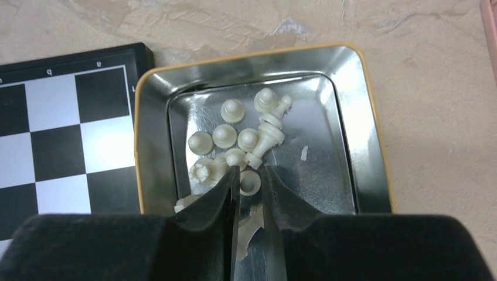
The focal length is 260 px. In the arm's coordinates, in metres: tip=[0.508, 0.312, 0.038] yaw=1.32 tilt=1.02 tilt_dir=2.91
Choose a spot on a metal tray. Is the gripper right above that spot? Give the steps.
Metal tray: pixel (316, 73)
Where the gripper would land: (251, 170)
Gap right in the picture ~ 0.044 m
Gap up in the picture ~ 0.064 m
Picture right, in the arm's axes = (cos(yaw), sin(yaw)) = (cos(1.32), sin(1.32)) = (0.248, 0.969)
Picture up, in the arm's axes = (-sin(yaw), cos(yaw)) = (-0.969, 0.248)
Move = gap right * picture right + gap up * picture up = 0.044 * (0.248, 0.969) + 0.064 * (-0.969, 0.248) = (-0.051, 0.059) m
Target = tip + move = (0.508, 0.312) + (-0.051, 0.059) = (0.457, 0.371) m
Length of the move = sqrt((-0.051)**2 + 0.059**2) = 0.078 m
Lined up (within 0.02 m)? 0.078 >= 0.02, so no
